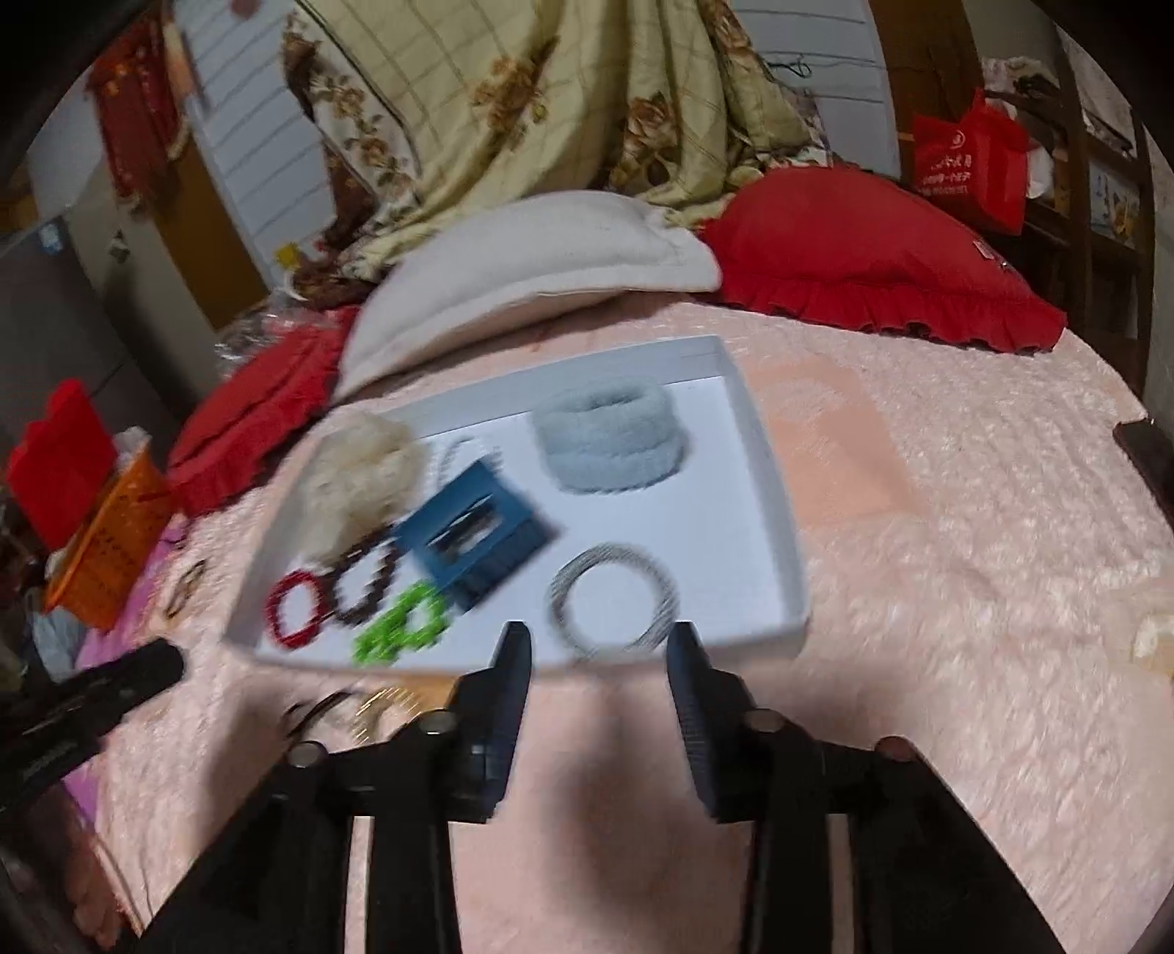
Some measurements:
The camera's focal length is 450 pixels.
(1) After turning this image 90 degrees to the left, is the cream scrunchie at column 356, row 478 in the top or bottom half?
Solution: bottom
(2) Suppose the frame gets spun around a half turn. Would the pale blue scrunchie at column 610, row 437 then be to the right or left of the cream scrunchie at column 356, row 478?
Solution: left
